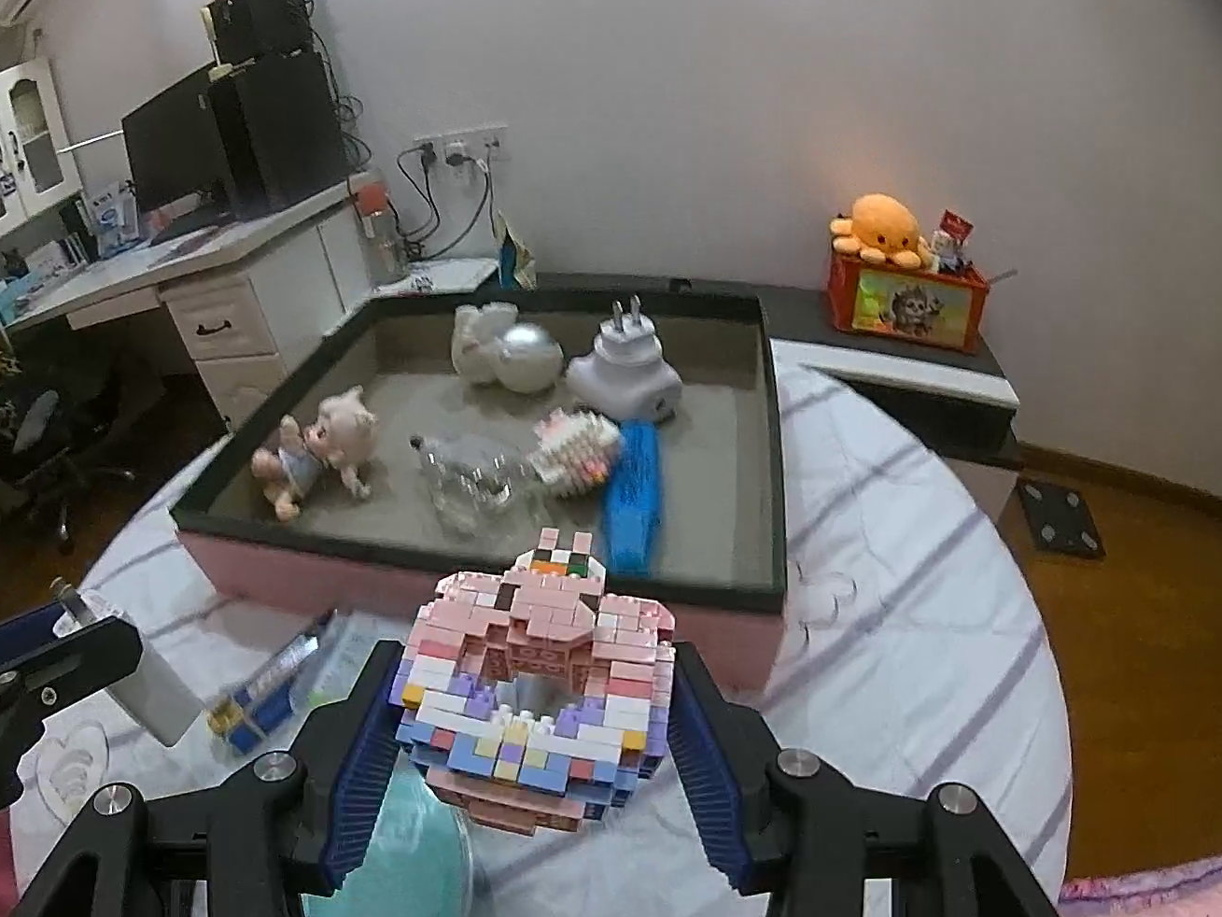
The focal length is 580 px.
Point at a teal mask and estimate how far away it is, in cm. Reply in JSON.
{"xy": [403, 881], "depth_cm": 14.4}
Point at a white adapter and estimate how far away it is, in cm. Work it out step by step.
Location: (627, 373)
Opposite edges: (593, 339), (678, 402)
Size in the image = √((678 − 593)² + (402 − 339)²) = 106 px
Actual size ≈ 6.0 cm
Depth = focal length × actual size / size in the image = 580 × 6.0 / 106 = 32.8 cm
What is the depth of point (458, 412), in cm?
36.1
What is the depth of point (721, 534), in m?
0.258
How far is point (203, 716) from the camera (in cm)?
22.1
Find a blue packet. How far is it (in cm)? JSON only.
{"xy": [263, 699], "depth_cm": 21.1}
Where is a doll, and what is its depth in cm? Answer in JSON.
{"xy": [319, 452], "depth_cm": 30.3}
